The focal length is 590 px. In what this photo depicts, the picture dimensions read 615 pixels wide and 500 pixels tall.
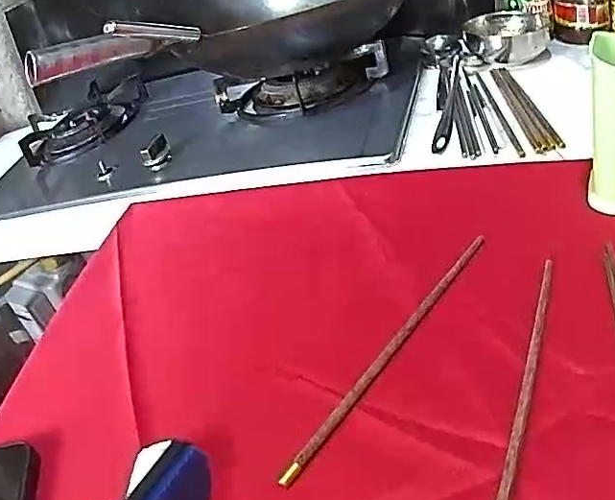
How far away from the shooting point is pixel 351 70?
30.10 inches

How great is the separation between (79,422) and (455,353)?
28.4 centimetres

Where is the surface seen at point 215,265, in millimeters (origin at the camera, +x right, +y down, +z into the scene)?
(-83, 13, 529)

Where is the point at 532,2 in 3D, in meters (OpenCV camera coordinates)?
(0.313, -0.371, 0.771)

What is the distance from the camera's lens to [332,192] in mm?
578

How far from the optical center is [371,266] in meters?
0.47

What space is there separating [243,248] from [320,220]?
0.07m

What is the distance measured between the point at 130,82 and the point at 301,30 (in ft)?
1.46

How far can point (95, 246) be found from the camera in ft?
2.15

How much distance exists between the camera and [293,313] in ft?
1.48

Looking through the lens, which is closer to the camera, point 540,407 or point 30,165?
point 540,407

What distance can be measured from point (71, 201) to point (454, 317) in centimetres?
55.2

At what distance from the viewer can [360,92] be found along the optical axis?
2.492 feet

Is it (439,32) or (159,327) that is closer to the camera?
(159,327)

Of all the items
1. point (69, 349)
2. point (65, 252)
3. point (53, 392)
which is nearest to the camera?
point (53, 392)

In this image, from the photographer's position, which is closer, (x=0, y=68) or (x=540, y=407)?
(x=540, y=407)

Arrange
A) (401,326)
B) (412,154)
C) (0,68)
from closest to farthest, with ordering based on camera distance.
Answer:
1. (401,326)
2. (412,154)
3. (0,68)

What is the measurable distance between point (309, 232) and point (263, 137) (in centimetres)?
22.9

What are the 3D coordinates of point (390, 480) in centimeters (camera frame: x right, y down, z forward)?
(4.3, 12.9, 31.2)

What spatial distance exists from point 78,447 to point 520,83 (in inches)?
25.35

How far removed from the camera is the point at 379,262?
470 mm

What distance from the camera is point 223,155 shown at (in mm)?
706

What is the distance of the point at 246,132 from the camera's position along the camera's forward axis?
0.75 metres
